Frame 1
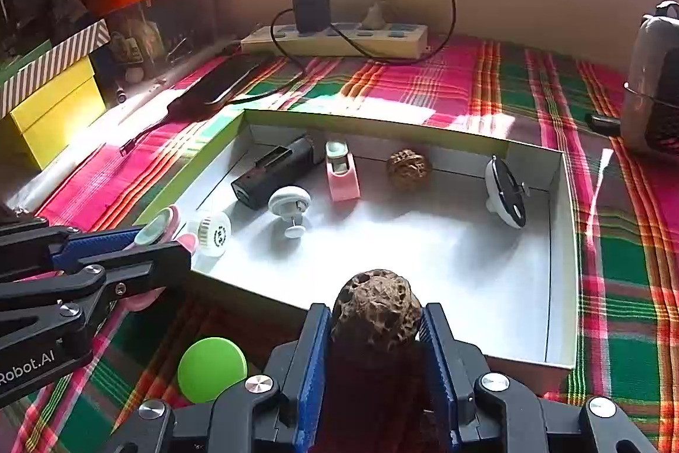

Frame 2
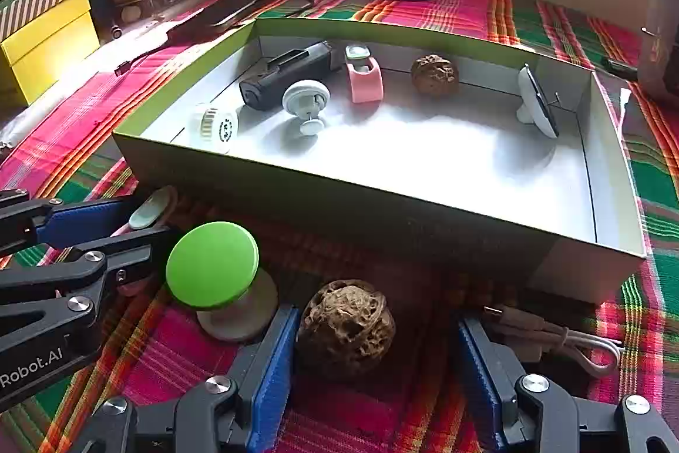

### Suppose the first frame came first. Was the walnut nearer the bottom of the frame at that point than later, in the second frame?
no

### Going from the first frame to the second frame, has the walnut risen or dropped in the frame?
dropped

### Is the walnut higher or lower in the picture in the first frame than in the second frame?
higher

